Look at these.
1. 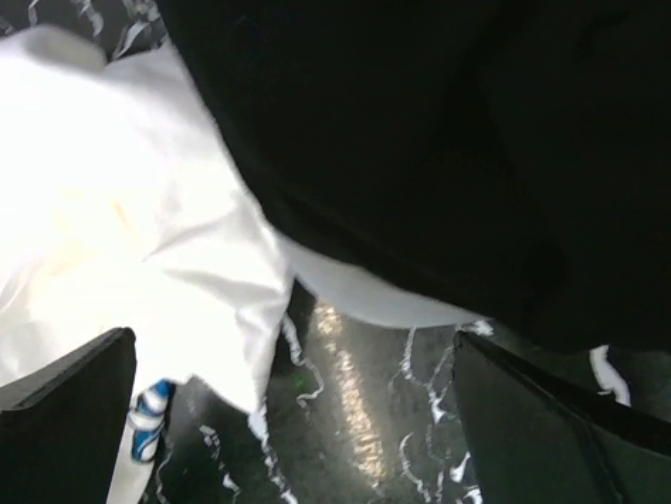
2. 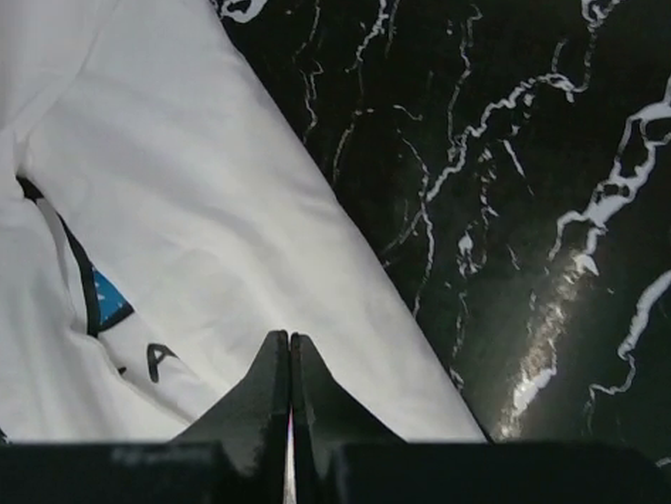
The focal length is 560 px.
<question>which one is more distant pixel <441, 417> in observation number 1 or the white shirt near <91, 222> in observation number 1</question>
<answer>Pixel <441, 417> in observation number 1</answer>
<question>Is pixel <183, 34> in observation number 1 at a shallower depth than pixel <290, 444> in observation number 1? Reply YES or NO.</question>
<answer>YES</answer>
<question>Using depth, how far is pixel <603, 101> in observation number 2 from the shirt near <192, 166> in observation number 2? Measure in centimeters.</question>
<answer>Around 18.7 cm</answer>
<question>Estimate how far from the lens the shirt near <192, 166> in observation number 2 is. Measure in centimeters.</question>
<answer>Around 26.1 cm</answer>
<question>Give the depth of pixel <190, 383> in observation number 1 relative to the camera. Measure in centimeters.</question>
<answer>Around 31.8 cm</answer>
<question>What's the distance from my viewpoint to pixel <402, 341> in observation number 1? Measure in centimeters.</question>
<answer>Around 27.2 cm</answer>
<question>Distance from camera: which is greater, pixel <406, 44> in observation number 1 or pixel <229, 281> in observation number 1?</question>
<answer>Pixel <229, 281> in observation number 1</answer>
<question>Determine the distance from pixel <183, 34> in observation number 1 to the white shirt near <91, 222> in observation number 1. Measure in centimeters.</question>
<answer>Around 13.3 cm</answer>
